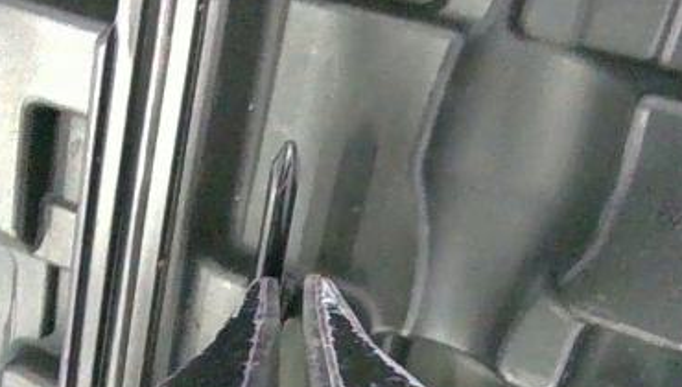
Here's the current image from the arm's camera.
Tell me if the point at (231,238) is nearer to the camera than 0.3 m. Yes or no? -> Yes
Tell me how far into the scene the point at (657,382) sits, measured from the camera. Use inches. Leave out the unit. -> 5.3
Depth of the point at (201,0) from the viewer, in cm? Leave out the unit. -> 13.5
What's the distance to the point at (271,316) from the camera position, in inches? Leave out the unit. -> 4.8
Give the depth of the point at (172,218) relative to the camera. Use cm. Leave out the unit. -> 14.9
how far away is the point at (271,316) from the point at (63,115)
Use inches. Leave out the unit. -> 2.9
